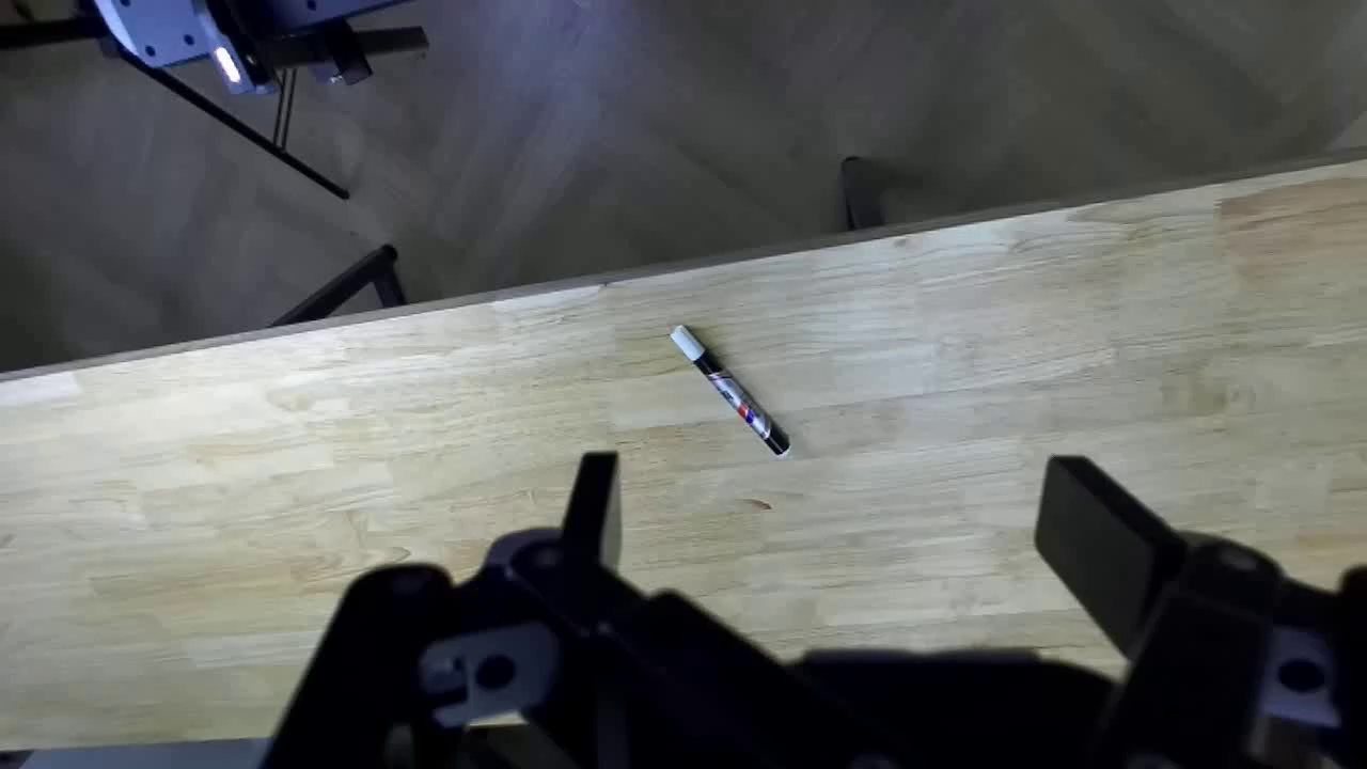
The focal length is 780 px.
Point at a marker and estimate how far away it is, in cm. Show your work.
Pixel: (736, 393)
Edge pixels: (674, 329), (787, 451)
Span in pixels = √((787 - 674)² + (451 - 329)²) = 166 px
Actual span ≈ 14.3 cm
Distance = focal length · actual span / span in pixels = 780 · 14.3 / 166 = 67.2 cm
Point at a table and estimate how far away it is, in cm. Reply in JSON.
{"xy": [320, 512], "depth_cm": 78.8}
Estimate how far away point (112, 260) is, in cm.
150.2
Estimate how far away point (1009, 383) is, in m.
0.638
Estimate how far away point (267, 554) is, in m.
0.826
